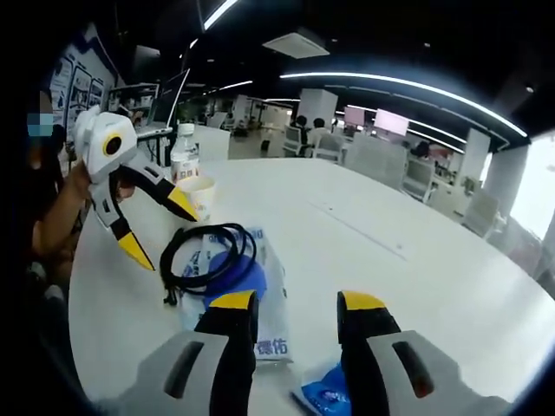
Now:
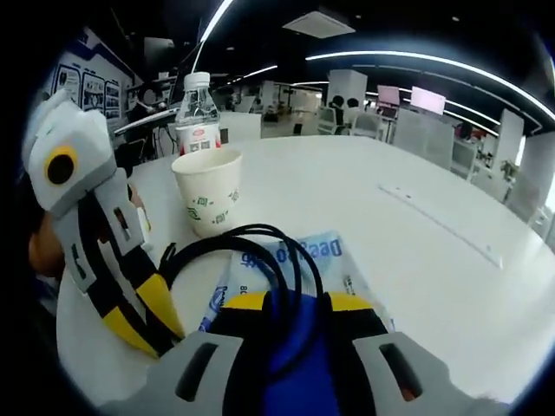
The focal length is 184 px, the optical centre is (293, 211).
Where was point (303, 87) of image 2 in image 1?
[275, 103]
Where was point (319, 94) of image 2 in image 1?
[290, 111]
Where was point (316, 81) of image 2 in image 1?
[288, 99]
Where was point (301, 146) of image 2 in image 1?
[261, 168]
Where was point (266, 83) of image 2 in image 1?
[240, 97]
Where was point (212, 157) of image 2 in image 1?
[195, 183]
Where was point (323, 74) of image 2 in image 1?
[295, 93]
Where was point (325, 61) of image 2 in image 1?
[298, 79]
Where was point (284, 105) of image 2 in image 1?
[254, 120]
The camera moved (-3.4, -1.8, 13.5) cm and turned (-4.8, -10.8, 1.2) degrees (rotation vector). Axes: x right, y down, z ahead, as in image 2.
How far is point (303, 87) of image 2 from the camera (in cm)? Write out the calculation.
Match in image 1: (275, 103)
Lens distortion: too large to triangulate
Depth ≈ 439.6 cm
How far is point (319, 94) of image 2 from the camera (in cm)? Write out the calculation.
Match in image 1: (290, 111)
Lens distortion: too large to triangulate
Depth ≈ 433.8 cm
